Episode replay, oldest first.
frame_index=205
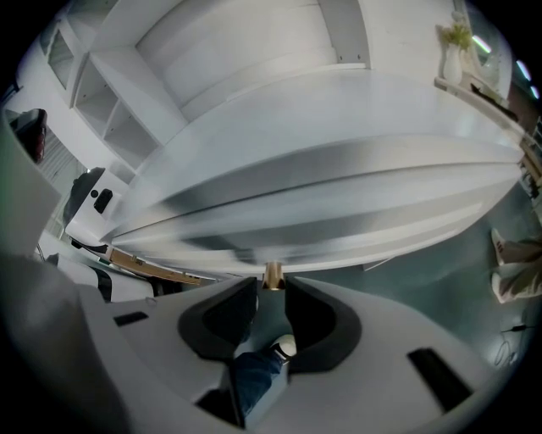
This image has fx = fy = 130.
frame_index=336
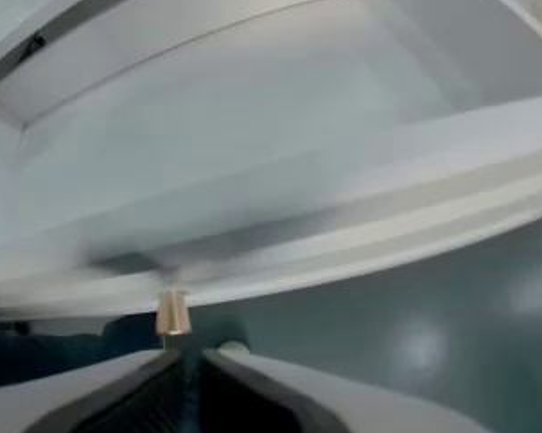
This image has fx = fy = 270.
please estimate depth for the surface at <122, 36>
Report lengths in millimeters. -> 239 millimetres
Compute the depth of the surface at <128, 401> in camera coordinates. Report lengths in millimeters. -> 59 millimetres
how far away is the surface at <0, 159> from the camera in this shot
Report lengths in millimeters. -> 233 millimetres
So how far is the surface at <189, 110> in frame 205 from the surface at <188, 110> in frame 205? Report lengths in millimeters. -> 4 millimetres
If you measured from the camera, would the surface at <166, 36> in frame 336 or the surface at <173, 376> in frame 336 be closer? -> The surface at <173, 376> in frame 336
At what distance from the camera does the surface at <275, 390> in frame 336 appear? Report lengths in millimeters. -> 74 millimetres
